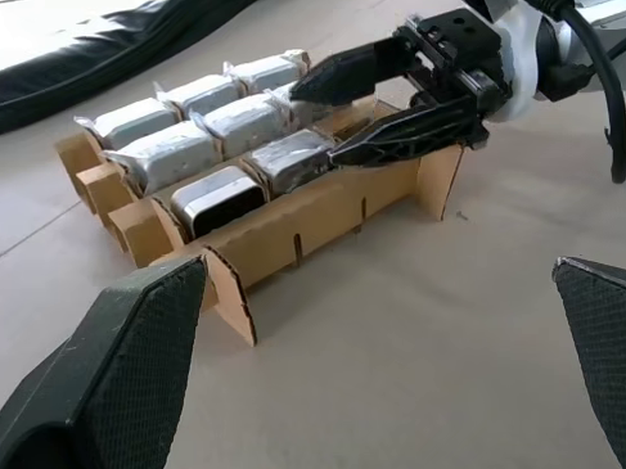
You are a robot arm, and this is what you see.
How far is pixel column 206, row 97 from me, looking through this camera? Somewhere near 307 mm.
Can you tell how far pixel column 348, row 183 is from the camera? 252 mm, roughly.
What distance is pixel column 386, row 127 from the camera at? Close to 233 mm.
Compute the depth of pixel column 406, row 353 in camera coordinates. 217 mm, roughly.
Find the depth of pixel column 501, row 215. Around 281 mm.
